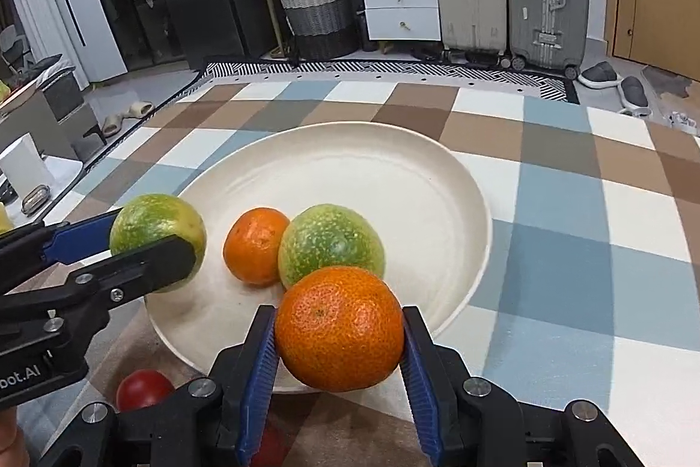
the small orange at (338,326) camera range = 0.10 m
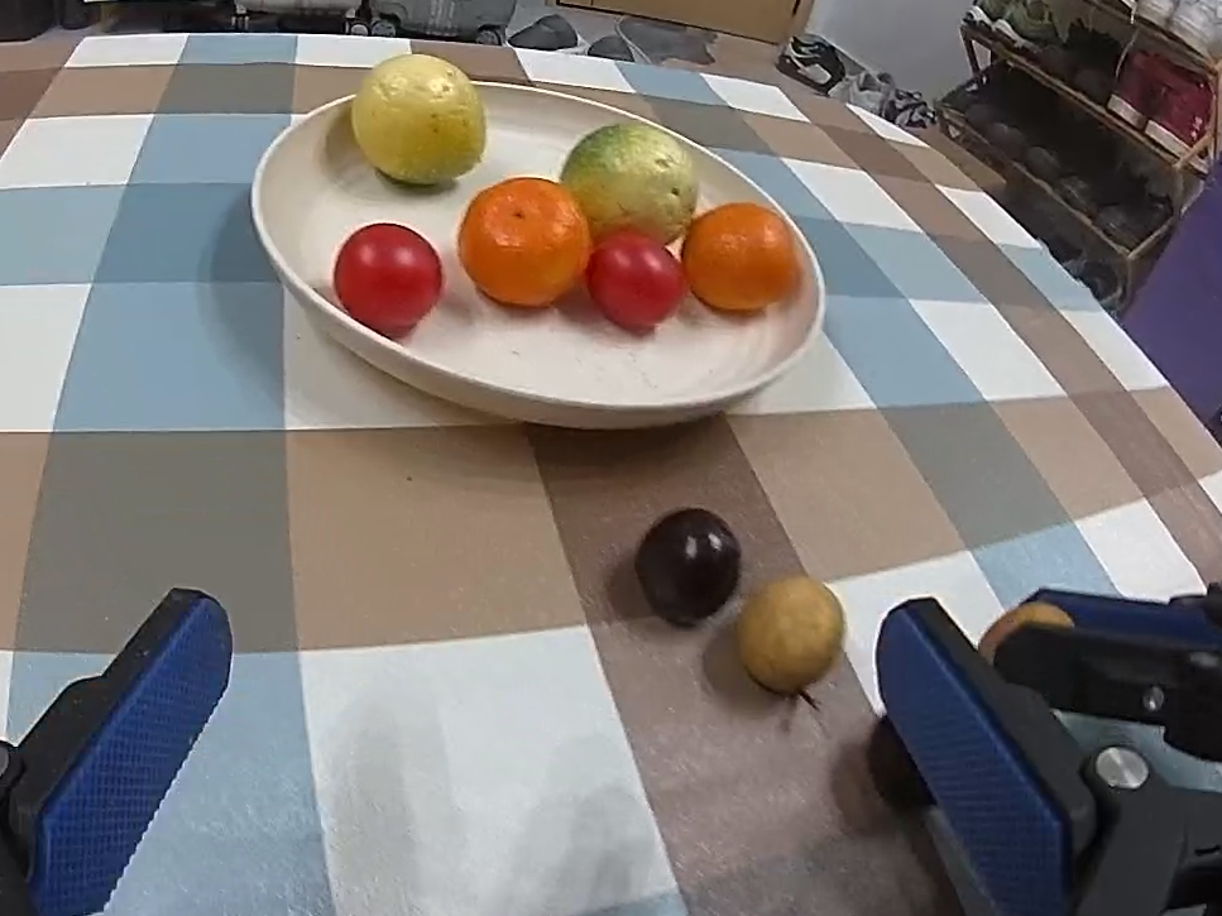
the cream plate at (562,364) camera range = 0.24 m
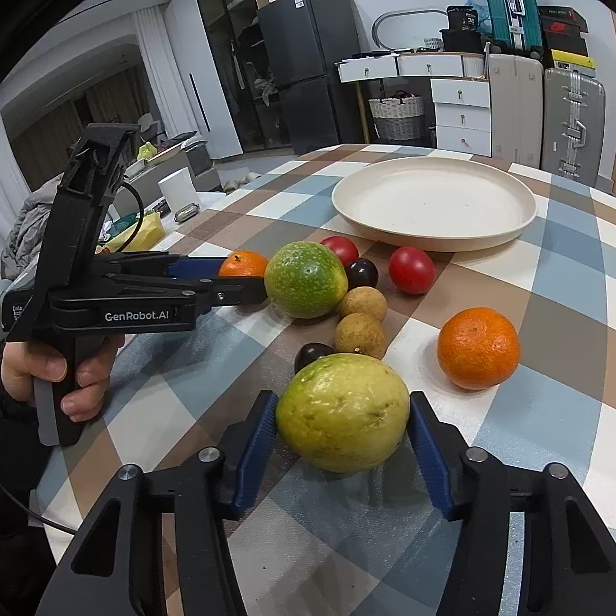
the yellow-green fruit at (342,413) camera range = 0.09 m
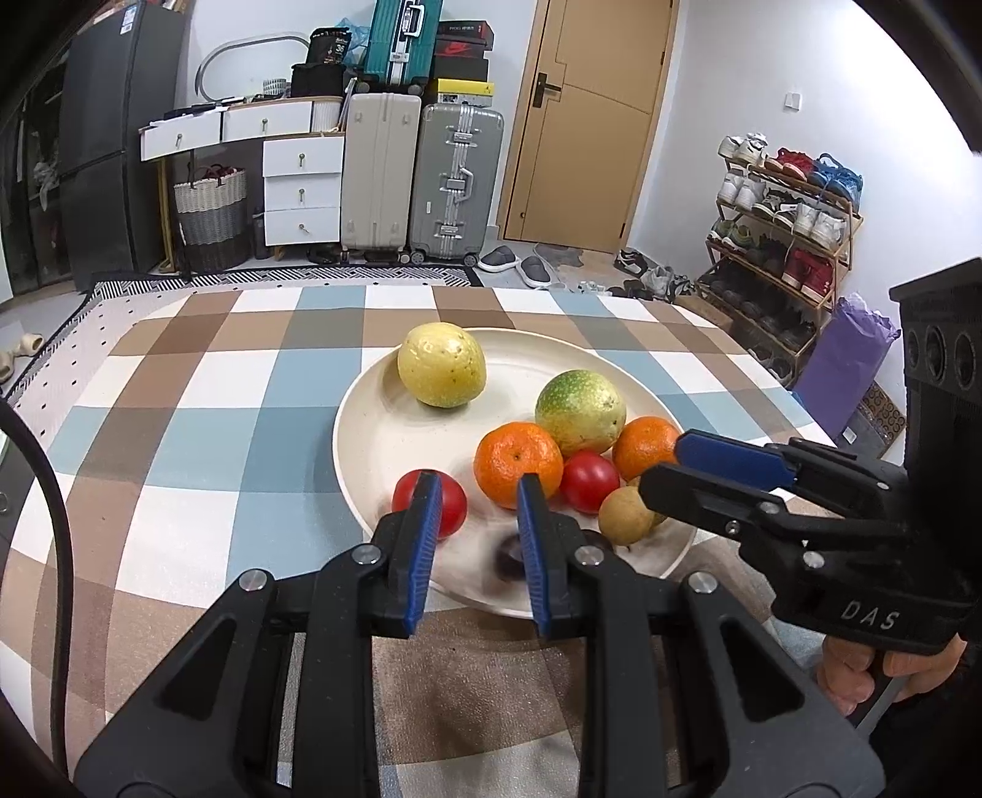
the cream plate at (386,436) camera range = 0.20 m
